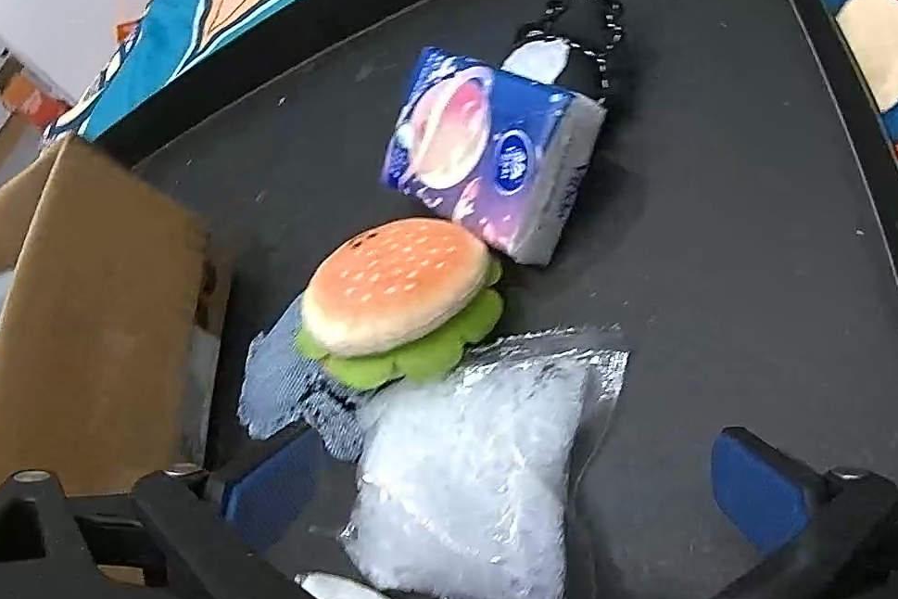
Q1. Width across the burger plush at pixel (394, 304), please.
A1. Around 0.059 metres across.

Q2. the depth at the burger plush at pixel (394, 304)?
A2. It's 0.189 metres away.

Q3. How far off is the black tray at pixel (744, 225) from whoever took this picture?
A3. 0.194 metres from the camera.

